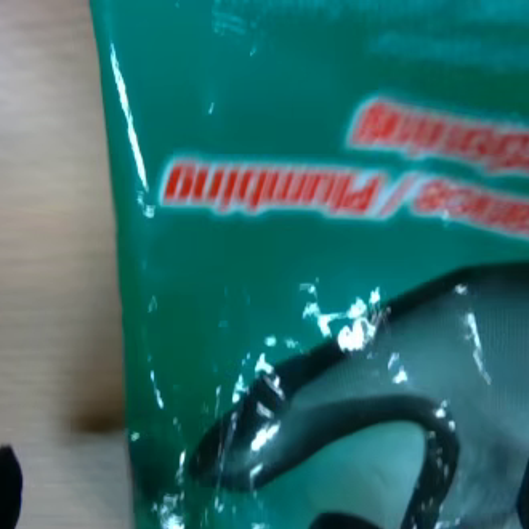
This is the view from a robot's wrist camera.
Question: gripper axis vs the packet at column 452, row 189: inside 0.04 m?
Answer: No

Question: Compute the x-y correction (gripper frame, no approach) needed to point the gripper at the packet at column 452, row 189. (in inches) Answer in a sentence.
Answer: The gripper should go 1.3 in to the right and 1.9 in up.

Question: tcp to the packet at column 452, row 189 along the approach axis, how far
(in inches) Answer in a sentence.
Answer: The forward distance from the fingertips along the gripper's pointing direction to the packet at column 452, row 189 is 0.7 in.

